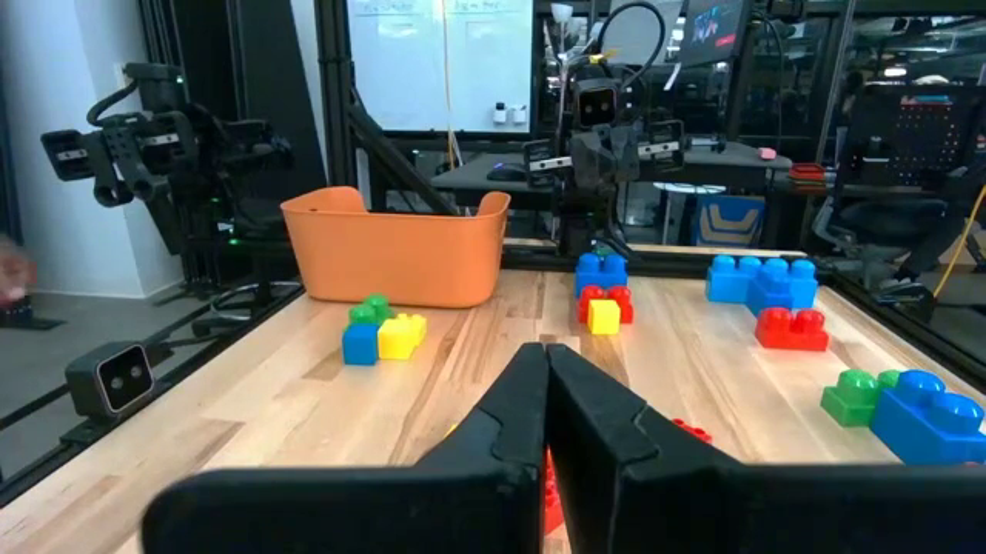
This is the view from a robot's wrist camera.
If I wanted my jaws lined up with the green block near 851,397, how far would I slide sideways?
10.7 inches right, more or less.
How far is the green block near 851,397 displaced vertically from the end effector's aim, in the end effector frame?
Looks like 7.0 inches down.
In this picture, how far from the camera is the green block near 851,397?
15.8 inches or so.
